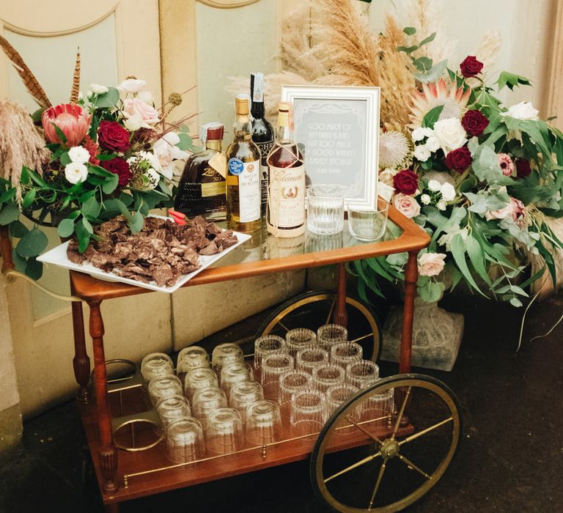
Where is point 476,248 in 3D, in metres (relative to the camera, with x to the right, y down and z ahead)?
(0.54, -0.02, 2.08)

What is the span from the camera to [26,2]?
1.84 metres

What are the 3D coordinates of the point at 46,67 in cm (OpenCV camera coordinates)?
(-60, -49, 194)

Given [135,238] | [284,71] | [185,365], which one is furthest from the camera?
[284,71]

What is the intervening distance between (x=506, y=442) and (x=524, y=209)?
683 millimetres

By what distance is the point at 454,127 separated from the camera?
2164 millimetres

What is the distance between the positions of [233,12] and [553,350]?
1.60 m

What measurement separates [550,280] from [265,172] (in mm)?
1718

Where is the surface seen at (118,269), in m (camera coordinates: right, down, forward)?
(-0.32, 0.02, 1.47)

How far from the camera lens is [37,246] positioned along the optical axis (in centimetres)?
161

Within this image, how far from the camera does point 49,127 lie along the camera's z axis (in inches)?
59.6

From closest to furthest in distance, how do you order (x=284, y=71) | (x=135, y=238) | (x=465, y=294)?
(x=135, y=238)
(x=284, y=71)
(x=465, y=294)

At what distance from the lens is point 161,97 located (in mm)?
2330

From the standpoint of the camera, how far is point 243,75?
2.51m

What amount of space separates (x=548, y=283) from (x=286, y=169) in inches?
70.1

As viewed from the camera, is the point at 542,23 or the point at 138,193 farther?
the point at 542,23

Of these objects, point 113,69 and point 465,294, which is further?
point 465,294

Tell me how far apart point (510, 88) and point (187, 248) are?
52.7 inches

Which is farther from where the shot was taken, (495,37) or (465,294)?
(465,294)

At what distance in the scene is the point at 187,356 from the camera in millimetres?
2031

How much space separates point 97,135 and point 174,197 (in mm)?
286

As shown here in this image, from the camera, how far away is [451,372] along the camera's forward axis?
2531 mm

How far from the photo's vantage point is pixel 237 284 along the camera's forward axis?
9.11ft
